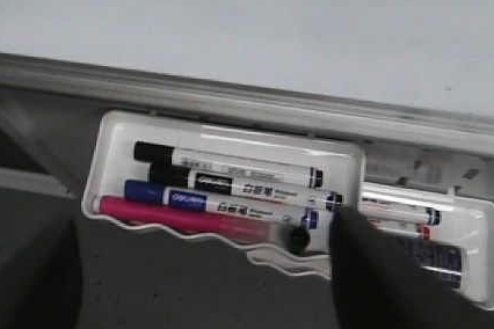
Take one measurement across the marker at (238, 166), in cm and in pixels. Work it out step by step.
Real size ≈ 14.4 cm
Endpoints: (133, 151), (323, 179)
Size in pixels = sqrt((323 - 133)^2 + (179 - 151)^2) = 192 px
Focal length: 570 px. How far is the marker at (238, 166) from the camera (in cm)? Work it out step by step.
Depth = focal length * real size / size in pixels = 570 * 14.4 / 192 = 42.8 cm
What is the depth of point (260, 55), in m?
0.268
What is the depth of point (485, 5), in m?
0.239
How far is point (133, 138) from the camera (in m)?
0.441
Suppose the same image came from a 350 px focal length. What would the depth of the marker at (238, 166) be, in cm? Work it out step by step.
Depth = focal length * real size / size in pixels = 350 * 14.4 / 192 = 26.2 cm
